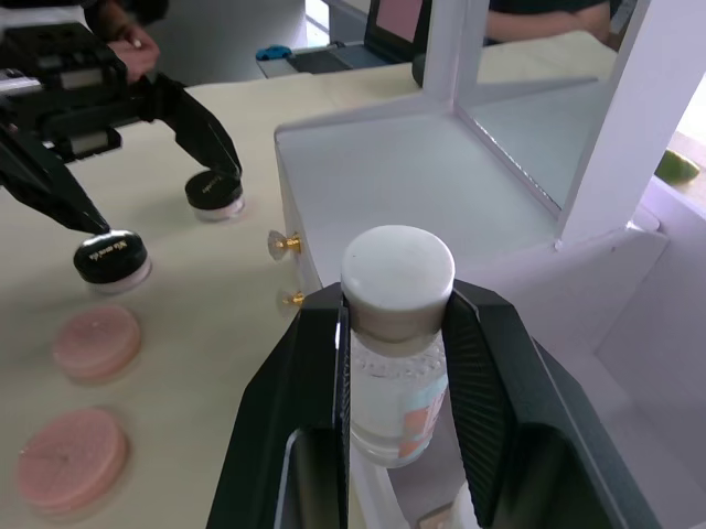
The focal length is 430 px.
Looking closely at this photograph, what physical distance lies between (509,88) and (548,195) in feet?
0.470

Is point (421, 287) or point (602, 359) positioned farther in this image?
point (602, 359)

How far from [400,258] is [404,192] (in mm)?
155

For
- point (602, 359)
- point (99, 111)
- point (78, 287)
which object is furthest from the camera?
point (78, 287)

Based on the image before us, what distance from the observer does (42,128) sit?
21.0 cm

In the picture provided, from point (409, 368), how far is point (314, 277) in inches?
4.48

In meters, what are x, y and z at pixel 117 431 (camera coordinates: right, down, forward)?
(-0.142, 0.102, 0.258)

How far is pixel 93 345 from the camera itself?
0.998 ft

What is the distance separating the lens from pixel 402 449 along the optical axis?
0.458 feet

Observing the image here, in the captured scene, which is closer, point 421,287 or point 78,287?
point 421,287

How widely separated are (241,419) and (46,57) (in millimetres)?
226

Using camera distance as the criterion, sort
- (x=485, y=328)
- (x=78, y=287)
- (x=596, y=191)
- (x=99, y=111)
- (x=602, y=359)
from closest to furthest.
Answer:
(x=485, y=328), (x=596, y=191), (x=99, y=111), (x=602, y=359), (x=78, y=287)

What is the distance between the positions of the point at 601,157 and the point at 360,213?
0.373ft

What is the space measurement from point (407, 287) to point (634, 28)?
126 millimetres

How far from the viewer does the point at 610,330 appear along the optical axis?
26.1 centimetres

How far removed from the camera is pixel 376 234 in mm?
100

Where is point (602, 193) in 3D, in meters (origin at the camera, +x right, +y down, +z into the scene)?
(0.110, -0.030, 0.189)

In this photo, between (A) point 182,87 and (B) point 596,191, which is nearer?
(B) point 596,191

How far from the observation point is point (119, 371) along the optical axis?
29.7cm

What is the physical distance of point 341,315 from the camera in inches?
3.12

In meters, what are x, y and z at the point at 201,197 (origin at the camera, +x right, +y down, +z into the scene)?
(-0.140, -0.060, 0.401)

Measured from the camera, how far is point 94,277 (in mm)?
331

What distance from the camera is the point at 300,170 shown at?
0.260 metres
